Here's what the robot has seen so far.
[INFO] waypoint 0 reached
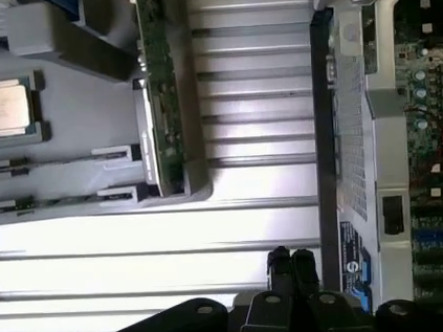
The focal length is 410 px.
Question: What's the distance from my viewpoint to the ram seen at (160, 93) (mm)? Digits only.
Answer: 321

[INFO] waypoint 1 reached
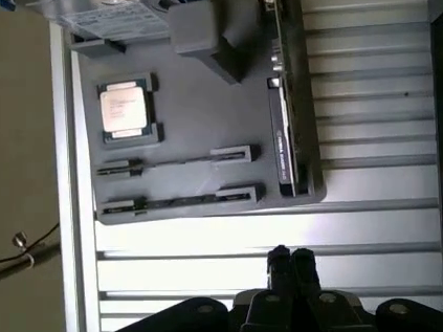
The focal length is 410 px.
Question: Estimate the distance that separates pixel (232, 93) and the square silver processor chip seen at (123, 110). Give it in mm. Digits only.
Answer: 98

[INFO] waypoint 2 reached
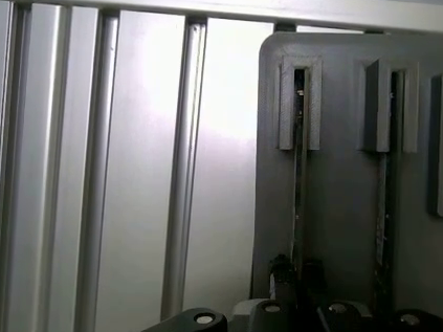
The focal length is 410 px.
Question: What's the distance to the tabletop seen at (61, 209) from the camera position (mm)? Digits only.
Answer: 194

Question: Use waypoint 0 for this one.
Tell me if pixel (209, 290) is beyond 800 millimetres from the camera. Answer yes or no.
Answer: no

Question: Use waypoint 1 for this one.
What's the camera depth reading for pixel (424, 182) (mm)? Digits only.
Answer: 346

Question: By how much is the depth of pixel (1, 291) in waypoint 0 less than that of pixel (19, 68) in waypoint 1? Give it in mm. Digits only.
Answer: 975

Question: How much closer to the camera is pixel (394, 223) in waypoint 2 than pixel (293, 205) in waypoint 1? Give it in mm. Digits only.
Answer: 204

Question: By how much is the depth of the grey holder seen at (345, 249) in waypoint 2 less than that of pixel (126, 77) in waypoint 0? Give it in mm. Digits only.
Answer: 206

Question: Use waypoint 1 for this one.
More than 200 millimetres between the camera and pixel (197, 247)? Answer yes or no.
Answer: yes

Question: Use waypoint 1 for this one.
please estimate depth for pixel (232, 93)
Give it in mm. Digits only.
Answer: 371

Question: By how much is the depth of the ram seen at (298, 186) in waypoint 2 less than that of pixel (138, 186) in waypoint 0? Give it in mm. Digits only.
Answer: 209

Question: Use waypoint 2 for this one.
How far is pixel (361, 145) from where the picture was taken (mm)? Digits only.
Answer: 166

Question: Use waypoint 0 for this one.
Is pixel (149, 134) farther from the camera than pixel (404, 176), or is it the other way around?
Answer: pixel (149, 134)

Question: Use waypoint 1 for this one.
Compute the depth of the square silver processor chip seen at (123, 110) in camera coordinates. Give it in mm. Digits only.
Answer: 380

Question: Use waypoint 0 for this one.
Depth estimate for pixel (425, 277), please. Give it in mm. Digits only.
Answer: 346

